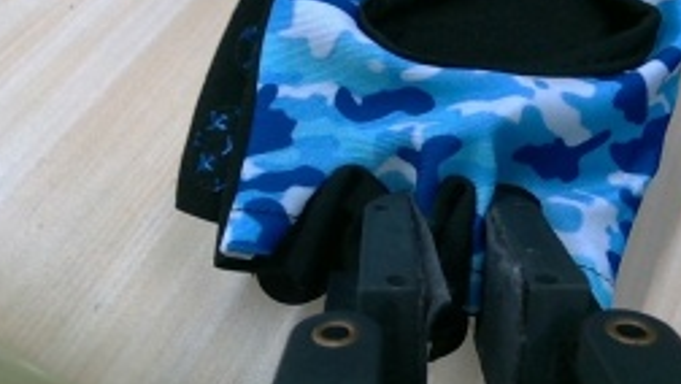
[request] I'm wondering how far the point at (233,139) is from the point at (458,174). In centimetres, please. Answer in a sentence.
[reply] The distance separating the point at (458,174) and the point at (233,139) is roughly 3.9 cm.
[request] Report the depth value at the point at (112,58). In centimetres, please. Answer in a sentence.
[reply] Relative to the camera, the point at (112,58) sits at a depth of 19.9 cm.
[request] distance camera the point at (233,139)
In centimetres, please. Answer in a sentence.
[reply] The distance between the camera and the point at (233,139) comes out to 10.3 cm.
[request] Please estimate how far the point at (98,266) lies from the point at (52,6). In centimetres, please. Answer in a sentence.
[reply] A string stretched from the point at (98,266) to the point at (52,6) would measure 11.1 cm.
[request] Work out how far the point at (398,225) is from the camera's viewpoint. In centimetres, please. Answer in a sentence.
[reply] From the viewpoint of this photo, the point at (398,225) is 8.6 cm away.
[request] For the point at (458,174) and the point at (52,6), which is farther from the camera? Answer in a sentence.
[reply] Of the point at (458,174) and the point at (52,6), the one sitting further away is the point at (52,6).
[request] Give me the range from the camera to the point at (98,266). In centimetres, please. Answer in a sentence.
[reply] In camera coordinates, the point at (98,266) has a depth of 15.9 cm.
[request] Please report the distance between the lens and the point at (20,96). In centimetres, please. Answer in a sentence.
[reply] The distance between the camera and the point at (20,96) comes out to 19.7 cm.
